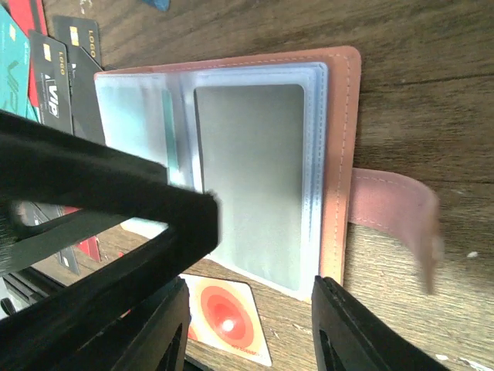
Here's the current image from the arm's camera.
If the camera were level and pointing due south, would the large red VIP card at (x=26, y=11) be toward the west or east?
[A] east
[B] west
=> A
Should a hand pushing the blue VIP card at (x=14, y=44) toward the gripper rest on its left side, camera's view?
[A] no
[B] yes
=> B
